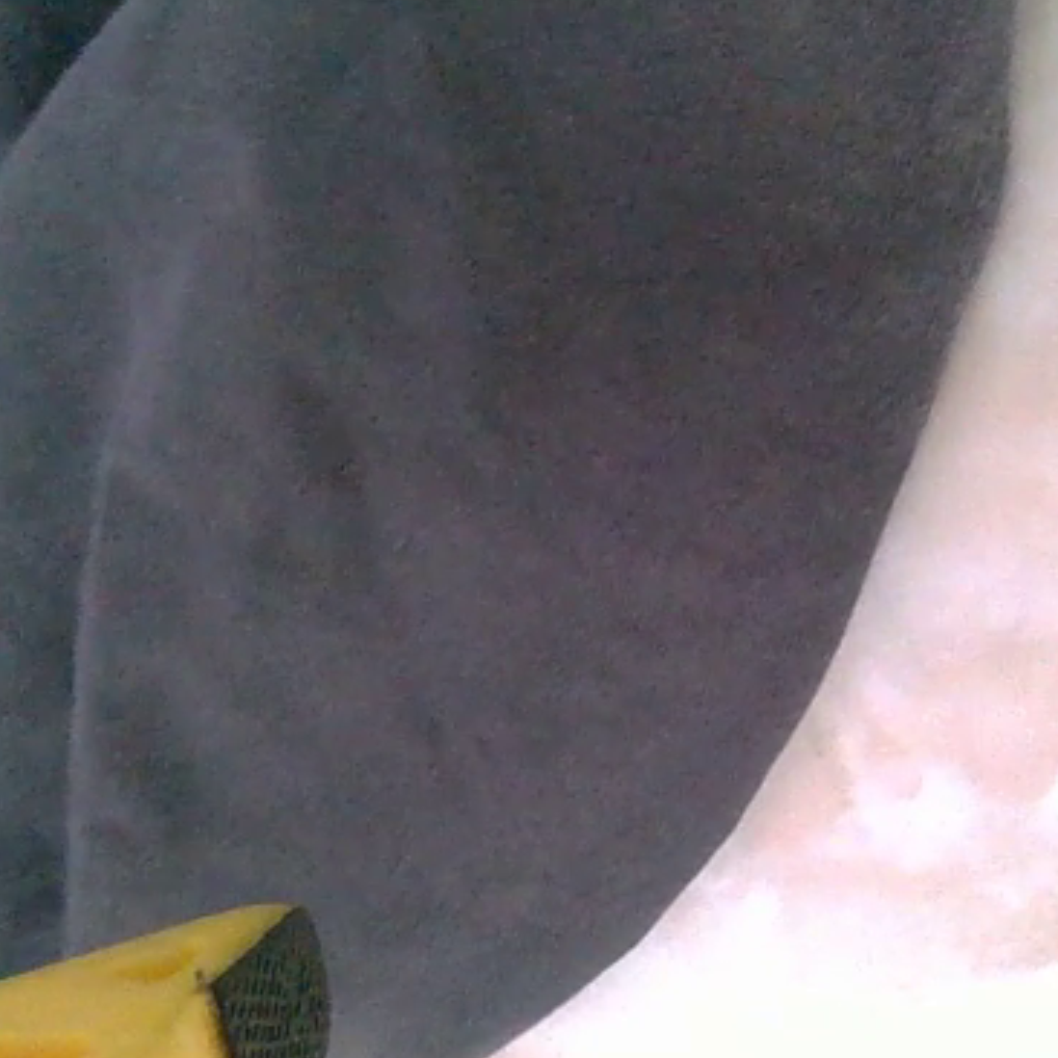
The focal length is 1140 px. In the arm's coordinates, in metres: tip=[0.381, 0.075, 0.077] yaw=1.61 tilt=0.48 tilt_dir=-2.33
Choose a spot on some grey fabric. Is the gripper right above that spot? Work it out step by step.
Grey fabric: pixel (365, 276)
Going straight down, the gripper lands at: (860, 735)
Error right in the picture ≈ -0.069 m
Error up in the picture ≈ 0.064 m
Picture right, in the arm's axes = (cos(yaw), sin(yaw)) = (cos(1.61), sin(1.61)) = (-0.039, 0.999)
Picture up, in the arm's axes = (-sin(yaw), cos(yaw)) = (-0.999, -0.039)
Move = error right × picture right + error up × picture up = -0.069 × (-0.039, 0.999) + 0.064 × (-0.999, -0.039) = (-0.061, -0.071) m
New position = tip + move = (0.381, 0.075) + (-0.061, -0.071) = (0.320, 0.004) m
Distance to move = √((-0.061)² + (-0.071)²) = 0.094 m
Lined up (within 0.02 m)? 0.094 ≥ 0.02, so no
